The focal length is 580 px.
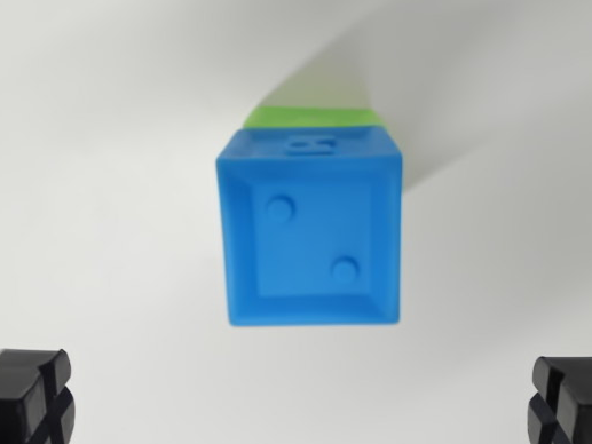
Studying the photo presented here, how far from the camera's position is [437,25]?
252mm

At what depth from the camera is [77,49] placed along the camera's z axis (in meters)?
0.261

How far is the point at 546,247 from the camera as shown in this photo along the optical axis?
0.922ft

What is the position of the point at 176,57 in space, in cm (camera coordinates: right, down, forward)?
(-5.3, -7.3, 26.1)

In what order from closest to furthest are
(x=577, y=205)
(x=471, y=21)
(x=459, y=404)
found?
(x=471, y=21), (x=577, y=205), (x=459, y=404)

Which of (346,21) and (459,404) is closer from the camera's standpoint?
(346,21)

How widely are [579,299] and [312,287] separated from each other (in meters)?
0.176

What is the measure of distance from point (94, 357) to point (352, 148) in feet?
0.665

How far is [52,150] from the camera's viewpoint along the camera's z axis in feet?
0.906

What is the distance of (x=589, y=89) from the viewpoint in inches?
10.12

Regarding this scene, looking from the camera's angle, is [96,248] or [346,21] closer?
[346,21]

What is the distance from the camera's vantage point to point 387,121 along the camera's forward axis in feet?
0.871

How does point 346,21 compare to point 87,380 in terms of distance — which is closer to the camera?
point 346,21

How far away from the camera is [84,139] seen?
10.78 inches

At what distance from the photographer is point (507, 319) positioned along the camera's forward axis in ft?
0.964

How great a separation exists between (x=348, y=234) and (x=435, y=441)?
0.636 feet

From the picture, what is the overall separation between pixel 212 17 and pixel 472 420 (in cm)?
24.3

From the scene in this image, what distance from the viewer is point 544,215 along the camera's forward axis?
0.905 ft

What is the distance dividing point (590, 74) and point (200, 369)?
23.7 cm

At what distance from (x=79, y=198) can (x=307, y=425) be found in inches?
6.61

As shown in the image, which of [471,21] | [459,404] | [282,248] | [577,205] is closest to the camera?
[282,248]

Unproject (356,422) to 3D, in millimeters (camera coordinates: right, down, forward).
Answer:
(33, 109, 316)

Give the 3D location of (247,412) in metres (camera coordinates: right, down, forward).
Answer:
(-0.026, 0.103, 0.317)
